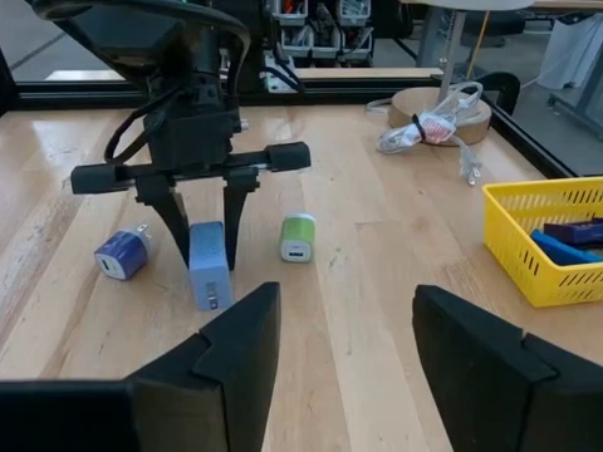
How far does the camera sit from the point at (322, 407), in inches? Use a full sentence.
From the viewpoint of this photo, the point at (322, 407) is 10.4in away.

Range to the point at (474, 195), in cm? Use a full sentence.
Looking through the camera, the point at (474, 195) is about 46.2cm away.

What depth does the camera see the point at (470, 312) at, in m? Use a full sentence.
The camera is separated from the point at (470, 312) by 0.083m.

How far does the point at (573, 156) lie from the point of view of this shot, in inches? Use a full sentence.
Measured from the camera, the point at (573, 156) is 93.3in away.

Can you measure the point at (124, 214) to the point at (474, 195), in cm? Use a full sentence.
In the real scene, the point at (124, 214) and the point at (474, 195) are separated by 38.4cm, point to point.

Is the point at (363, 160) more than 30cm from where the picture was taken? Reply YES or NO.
YES.

